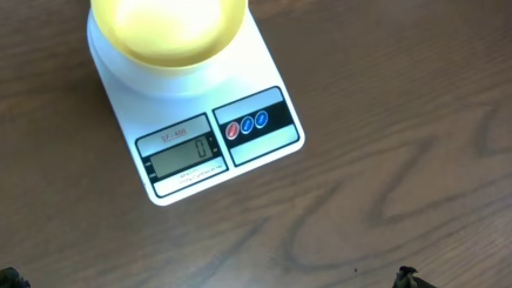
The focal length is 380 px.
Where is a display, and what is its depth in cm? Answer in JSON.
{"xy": [177, 158], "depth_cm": 33.1}
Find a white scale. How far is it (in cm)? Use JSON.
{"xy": [208, 133], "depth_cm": 33.7}
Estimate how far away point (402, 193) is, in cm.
36.7
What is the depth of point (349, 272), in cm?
34.7
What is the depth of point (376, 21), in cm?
40.1
